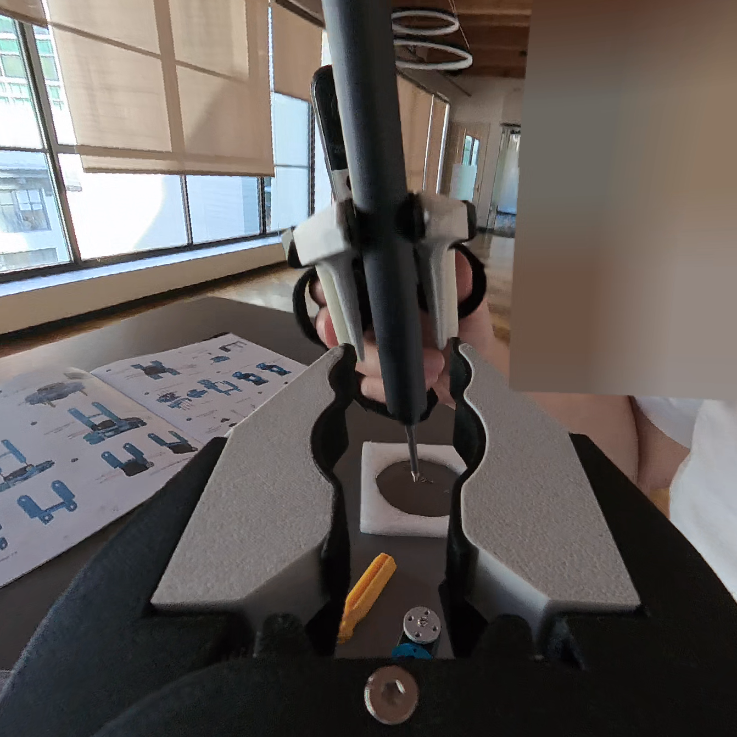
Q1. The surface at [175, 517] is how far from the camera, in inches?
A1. 3.1 in

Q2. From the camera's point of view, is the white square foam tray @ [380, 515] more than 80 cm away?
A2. no

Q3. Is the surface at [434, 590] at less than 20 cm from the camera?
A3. no

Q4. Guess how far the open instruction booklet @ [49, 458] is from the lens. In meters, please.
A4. 0.421 m

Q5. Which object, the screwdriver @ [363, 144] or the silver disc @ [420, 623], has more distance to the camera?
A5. the silver disc

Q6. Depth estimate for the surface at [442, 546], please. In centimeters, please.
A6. 34.9 cm

